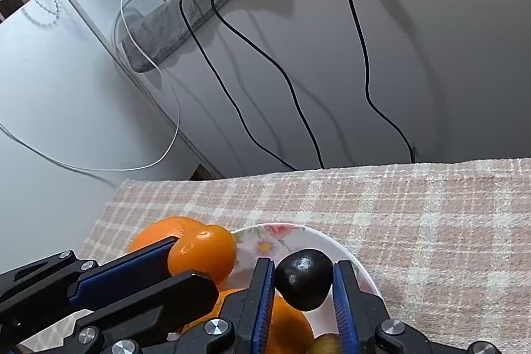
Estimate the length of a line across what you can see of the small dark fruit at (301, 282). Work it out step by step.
Actual span: about 2.6 cm
Edge pixels: (286, 302), (323, 253)
Apparent span = sqrt((323 - 286)^2 + (302 - 253)^2) = 61 px
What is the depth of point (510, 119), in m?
0.322
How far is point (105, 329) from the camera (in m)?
0.079
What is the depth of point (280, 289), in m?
0.121
